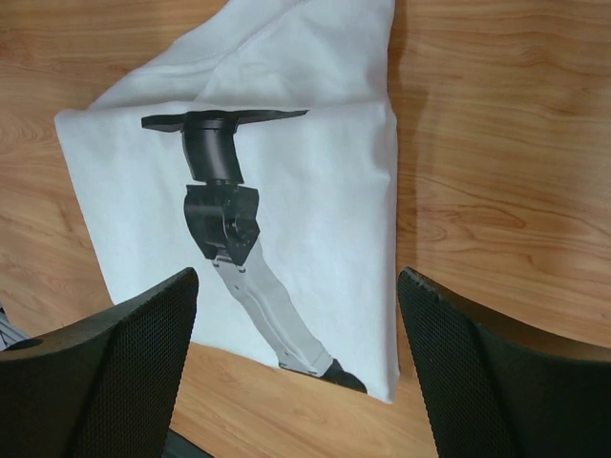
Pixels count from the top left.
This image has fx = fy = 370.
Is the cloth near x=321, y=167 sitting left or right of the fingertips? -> The answer is right.
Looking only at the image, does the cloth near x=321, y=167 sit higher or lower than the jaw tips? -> The cloth near x=321, y=167 is higher in the image.
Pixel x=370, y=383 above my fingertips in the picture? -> No.
